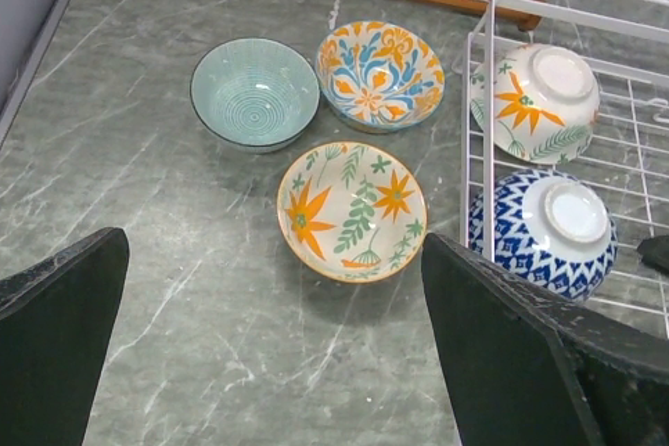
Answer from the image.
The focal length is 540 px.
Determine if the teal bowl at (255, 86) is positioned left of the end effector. yes
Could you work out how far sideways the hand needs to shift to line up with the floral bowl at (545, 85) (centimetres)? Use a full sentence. I need to move sideways to line up with the floral bowl at (545, 85), and the move is 21.9 cm to the right.
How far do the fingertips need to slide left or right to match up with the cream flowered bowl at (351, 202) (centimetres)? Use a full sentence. The left/right gap between the gripper fingers and the cream flowered bowl at (351, 202) measures 6.2 cm to the right.
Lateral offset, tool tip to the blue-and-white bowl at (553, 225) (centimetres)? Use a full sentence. The sideways correction needed to align the end effector with the blue-and-white bowl at (553, 225) is 19.7 cm to the right.
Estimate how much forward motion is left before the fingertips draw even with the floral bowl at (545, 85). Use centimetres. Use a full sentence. Only counting the approach direction, the floral bowl at (545, 85) is forward of the fingertip plane by 26.7 cm.
